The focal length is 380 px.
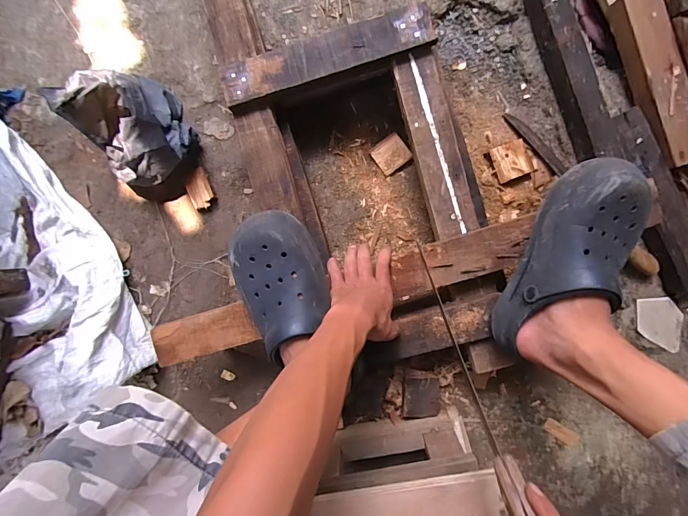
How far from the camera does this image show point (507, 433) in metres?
0.671

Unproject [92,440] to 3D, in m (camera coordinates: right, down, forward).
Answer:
(-0.163, 0.118, 0.244)

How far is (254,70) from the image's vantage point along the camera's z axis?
562mm

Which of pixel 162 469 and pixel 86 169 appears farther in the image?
pixel 86 169

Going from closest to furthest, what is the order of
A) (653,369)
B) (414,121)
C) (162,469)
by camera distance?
(162,469), (653,369), (414,121)

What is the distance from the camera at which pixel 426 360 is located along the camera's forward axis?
26.36 inches

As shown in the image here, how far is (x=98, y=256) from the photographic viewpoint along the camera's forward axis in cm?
66.5

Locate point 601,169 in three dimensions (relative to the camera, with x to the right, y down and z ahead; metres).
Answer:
(0.291, -0.100, 0.424)

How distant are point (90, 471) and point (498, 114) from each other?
28.89 inches

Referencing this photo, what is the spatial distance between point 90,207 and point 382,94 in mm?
582

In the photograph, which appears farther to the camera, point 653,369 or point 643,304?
point 643,304

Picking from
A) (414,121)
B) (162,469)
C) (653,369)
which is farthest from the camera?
(414,121)

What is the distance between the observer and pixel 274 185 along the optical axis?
58.9 cm

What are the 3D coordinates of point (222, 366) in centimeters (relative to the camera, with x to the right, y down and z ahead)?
(-23.5, 21.1, 72.8)

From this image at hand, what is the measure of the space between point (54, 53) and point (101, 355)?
0.567 m

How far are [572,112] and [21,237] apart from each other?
1.005m

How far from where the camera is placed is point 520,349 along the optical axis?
0.492 metres

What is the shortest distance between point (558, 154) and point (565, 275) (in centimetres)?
33.5

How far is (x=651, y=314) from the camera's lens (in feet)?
2.161

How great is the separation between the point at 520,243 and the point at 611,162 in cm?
14.2

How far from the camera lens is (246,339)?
1.809ft

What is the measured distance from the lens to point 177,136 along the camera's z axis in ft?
1.998

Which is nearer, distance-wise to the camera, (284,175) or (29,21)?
(284,175)
